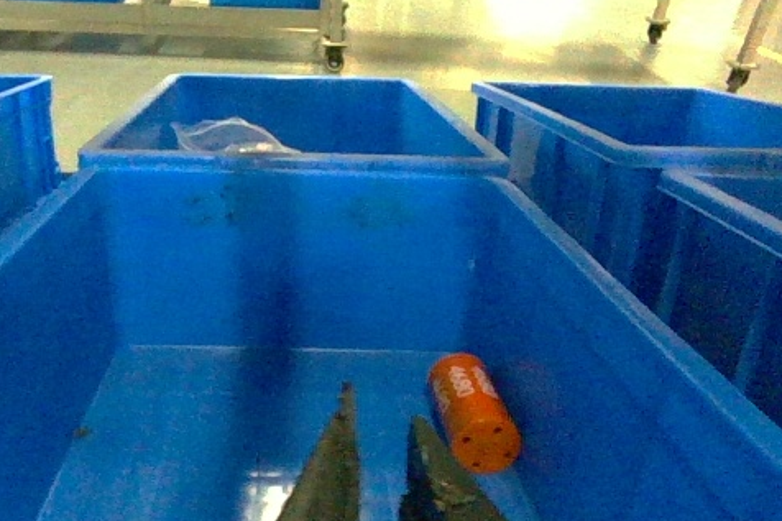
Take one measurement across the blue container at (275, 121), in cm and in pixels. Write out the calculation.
Physical size ~ 33.8 cm
Edges: (125, 118), (468, 127)
Size in pixels = sqrt((468 - 125)**2 + (127 - 118)**2) = 343 px
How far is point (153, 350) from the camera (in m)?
0.554
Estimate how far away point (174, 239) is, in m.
0.521
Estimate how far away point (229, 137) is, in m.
0.737
